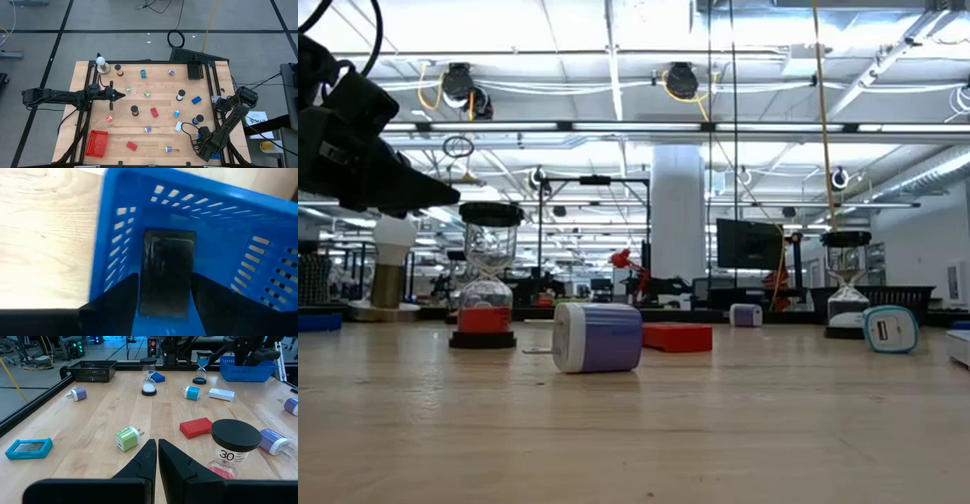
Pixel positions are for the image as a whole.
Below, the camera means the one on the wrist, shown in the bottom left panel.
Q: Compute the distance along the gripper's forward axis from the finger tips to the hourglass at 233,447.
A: 0.034 metres
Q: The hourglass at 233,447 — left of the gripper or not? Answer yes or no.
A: no
